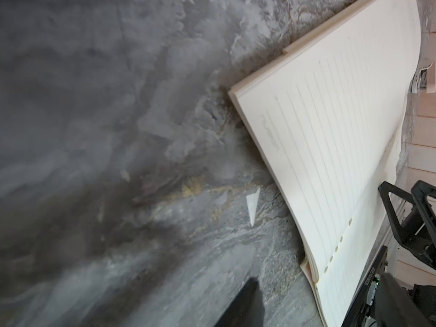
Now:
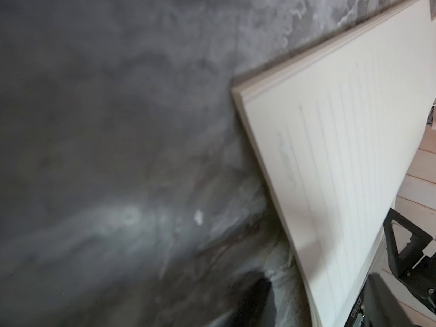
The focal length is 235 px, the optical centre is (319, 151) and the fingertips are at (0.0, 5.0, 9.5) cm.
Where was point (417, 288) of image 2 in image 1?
[416, 248]
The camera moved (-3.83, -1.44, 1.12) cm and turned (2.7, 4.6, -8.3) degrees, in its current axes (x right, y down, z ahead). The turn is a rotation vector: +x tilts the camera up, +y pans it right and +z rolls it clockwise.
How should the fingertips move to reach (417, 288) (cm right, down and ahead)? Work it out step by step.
Match in image 1: (416, 248)
Lens distortion: small
Without the rotation = (416, 248) rotated by (-2.7, -4.6, 8.3) degrees = (381, 270)
Parallax in x = 381 - 417 = -36 px
Pixels from centre = 381 - 319 = 62 px
Depth = (focal length · move right - pixels from centre · move ahead) / parallax = (235 · (-3.83) - 62 · 1.12) / (-36) = (-900.05 - 69.44) / (-36) = -969.49 / (-36) = 26.9 cm
Right of the camera ≈ 11.2 cm
Down from the camera ≈ 14.8 cm
From the fingertips = (right, down, depth) - fingertips = (11.2, 14.8, 26.9) - (0.0, 5.0, 9.5) = (11.2, 9.8, 17.4) cm
Would closing now pinch that exact spot? no
